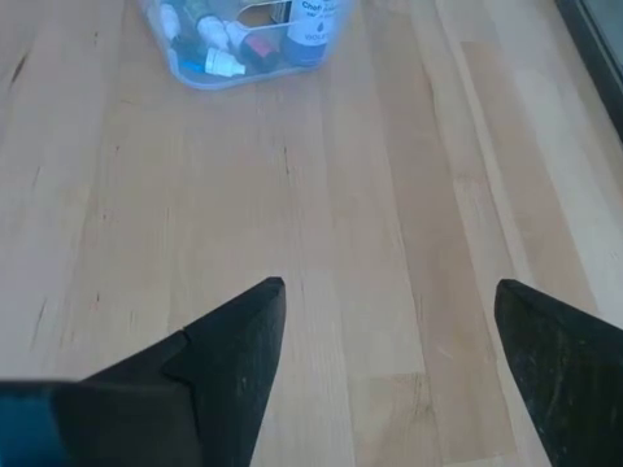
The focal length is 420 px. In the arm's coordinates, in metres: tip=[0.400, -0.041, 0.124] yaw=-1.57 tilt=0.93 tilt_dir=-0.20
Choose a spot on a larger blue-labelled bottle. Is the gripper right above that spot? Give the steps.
Larger blue-labelled bottle: pixel (313, 20)
Going straight down, the gripper lands at: (303, 395)
Offset right in the image ~ -0.018 m (measured in the arm's xy plane; from this camera angle, the point appears right of the landing spot)
Offset up in the image ~ 0.223 m
Image right, in the arm's axes = (cos(yaw), sin(yaw)) = (cos(-1.57), sin(-1.57)) = (0.001, -1.000)
Image up, in the arm's axes = (-sin(yaw), cos(yaw)) = (1.000, 0.001)
Move = offset right * image right + offset up * image up = -0.018 * (0.001, -1.000) + 0.223 * (1.000, 0.001) = (0.223, 0.018) m
New position = tip + move = (0.400, -0.041) + (0.223, 0.018) = (0.623, -0.023) m
Length of the move = sqrt(0.223**2 + 0.018**2) = 0.224 m
Lined up (within 0.02 m)? 0.224 >= 0.02, so no
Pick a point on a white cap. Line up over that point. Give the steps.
White cap: pixel (223, 65)
Going straight down, the gripper lands at: (303, 395)
Offset right in the image ~ -0.072 m
Offset up in the image ~ 0.202 m
Image right, in the arm's axes = (cos(yaw), sin(yaw)) = (cos(-1.57), sin(-1.57)) = (0.001, -1.000)
Image up, in the arm's axes = (-sin(yaw), cos(yaw)) = (1.000, 0.001)
Move = offset right * image right + offset up * image up = -0.072 * (0.001, -1.000) + 0.202 * (1.000, 0.001) = (0.202, 0.072) m
New position = tip + move = (0.400, -0.041) + (0.202, 0.072) = (0.602, 0.031) m
Length of the move = sqrt(0.202**2 + 0.072**2) = 0.214 m
Lined up before the move (within 0.02 m)? 0.214 >= 0.02, so no
